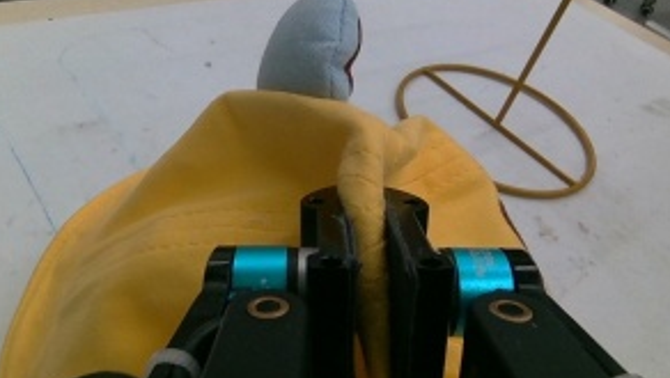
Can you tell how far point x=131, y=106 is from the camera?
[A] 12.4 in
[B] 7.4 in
A

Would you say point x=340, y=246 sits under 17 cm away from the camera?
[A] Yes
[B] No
A

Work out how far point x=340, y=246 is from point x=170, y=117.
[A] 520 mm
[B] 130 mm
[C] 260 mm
C

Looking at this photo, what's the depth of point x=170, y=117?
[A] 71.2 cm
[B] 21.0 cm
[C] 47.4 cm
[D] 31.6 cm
D

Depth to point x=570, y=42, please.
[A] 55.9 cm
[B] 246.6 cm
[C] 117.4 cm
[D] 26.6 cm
A

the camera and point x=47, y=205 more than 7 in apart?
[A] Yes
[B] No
A

